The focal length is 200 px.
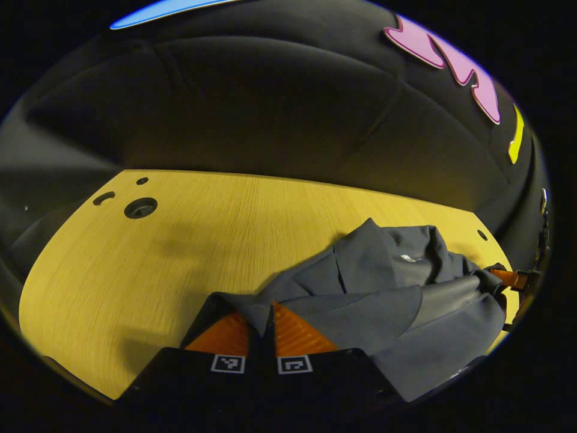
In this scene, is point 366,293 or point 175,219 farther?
point 175,219

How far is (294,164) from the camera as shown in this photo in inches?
11.98

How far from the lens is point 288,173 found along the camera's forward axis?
32.2 cm

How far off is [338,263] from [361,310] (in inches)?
2.39

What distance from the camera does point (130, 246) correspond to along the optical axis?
0.545 feet

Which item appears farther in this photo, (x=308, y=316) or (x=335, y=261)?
(x=335, y=261)

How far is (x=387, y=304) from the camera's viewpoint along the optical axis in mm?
162

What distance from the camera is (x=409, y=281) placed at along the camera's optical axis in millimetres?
192

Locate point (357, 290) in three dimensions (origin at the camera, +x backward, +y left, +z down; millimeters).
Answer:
(-173, -72, 82)

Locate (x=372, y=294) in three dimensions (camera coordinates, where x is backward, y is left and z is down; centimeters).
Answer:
(-16.9, -8.9, 8.8)

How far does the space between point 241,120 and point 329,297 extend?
0.862ft

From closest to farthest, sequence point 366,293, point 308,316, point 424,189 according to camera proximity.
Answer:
1. point 308,316
2. point 366,293
3. point 424,189

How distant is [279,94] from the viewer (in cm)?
19.8

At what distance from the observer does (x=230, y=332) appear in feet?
0.27

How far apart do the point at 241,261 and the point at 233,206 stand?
0.325 ft

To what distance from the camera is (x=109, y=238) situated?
0.536 feet

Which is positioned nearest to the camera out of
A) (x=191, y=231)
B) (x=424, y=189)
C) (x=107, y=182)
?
(x=191, y=231)

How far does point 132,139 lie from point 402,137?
17.46 inches

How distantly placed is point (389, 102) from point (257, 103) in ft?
0.60

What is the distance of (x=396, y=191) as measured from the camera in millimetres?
363

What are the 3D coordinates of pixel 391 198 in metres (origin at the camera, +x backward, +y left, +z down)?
(-0.366, -0.220, -0.045)

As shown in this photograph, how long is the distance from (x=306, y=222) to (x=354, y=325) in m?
0.16

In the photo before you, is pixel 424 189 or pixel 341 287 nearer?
pixel 341 287
